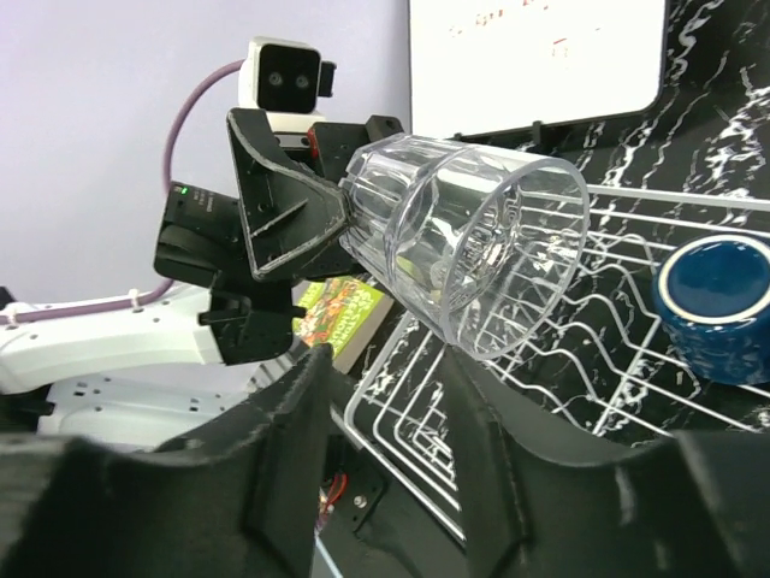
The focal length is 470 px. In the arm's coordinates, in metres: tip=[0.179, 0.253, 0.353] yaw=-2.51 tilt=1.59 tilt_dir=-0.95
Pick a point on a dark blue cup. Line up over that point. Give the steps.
Dark blue cup: pixel (712, 283)
Going straight down, the gripper lands at: (690, 552)
Error right in the picture ≈ 0.097 m
Error up in the picture ≈ 0.133 m
Picture right, in the arm's axes = (cos(yaw), sin(yaw)) = (cos(-2.51), sin(-2.51)) = (-0.807, -0.590)
Picture up, in the arm's axes = (-sin(yaw), cos(yaw)) = (0.590, -0.807)
Move = error right × picture right + error up × picture up = 0.097 × (-0.807, -0.590) + 0.133 × (0.590, -0.807) = (0.000, -0.165) m
Target = tip + move = (0.179, 0.253) + (0.000, -0.165) = (0.179, 0.088) m
Length of the move = √(0.000² + (-0.165)²) = 0.165 m
Lined up before moving (within 0.02 m)? 0.165 ≥ 0.02, so no
